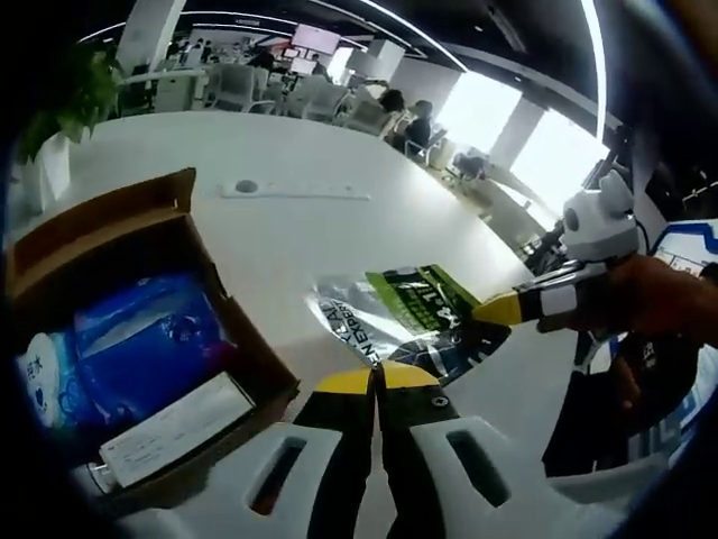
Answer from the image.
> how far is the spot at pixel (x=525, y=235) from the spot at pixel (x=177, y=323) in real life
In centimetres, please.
Roughly 227.3 centimetres in a straight line.
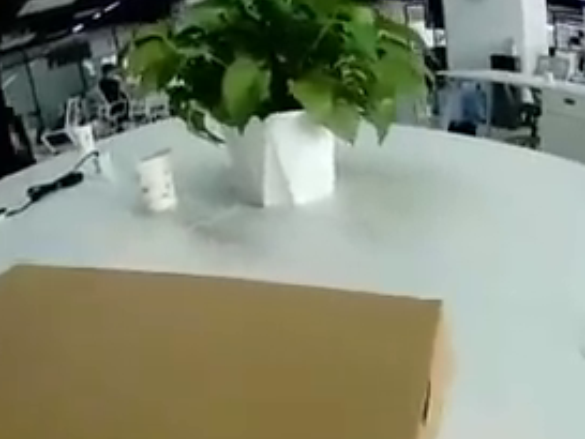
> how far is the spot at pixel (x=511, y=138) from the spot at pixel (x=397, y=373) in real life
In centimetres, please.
Roughly 421.7 centimetres in a straight line.
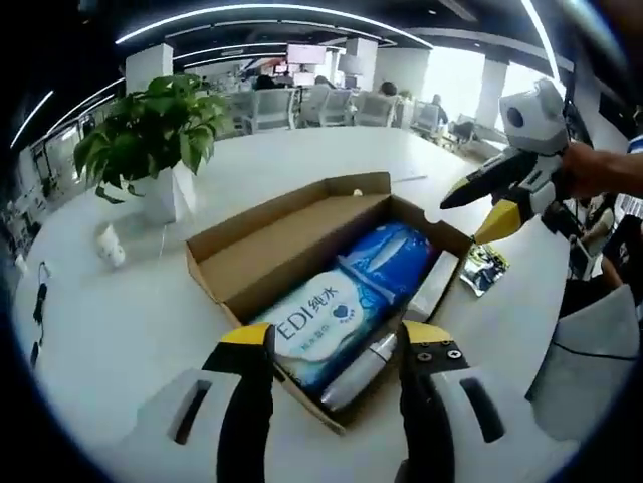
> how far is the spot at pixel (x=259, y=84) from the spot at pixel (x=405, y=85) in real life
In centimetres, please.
Roughly 409.6 centimetres in a straight line.
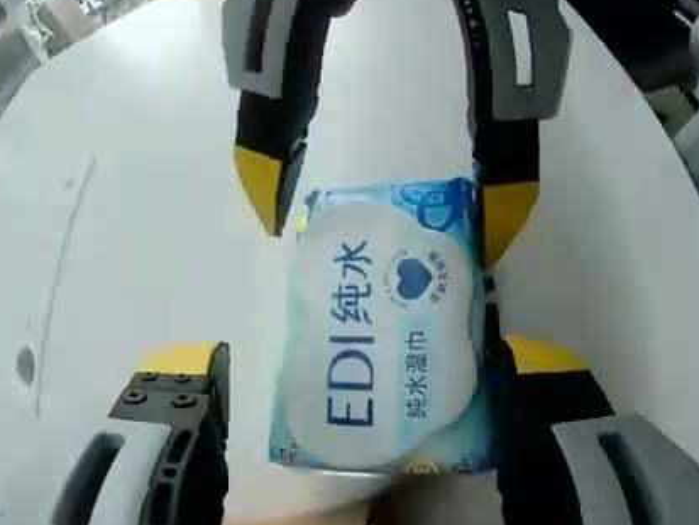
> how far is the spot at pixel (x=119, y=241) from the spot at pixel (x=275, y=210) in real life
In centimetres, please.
Roughly 20.7 centimetres in a straight line.
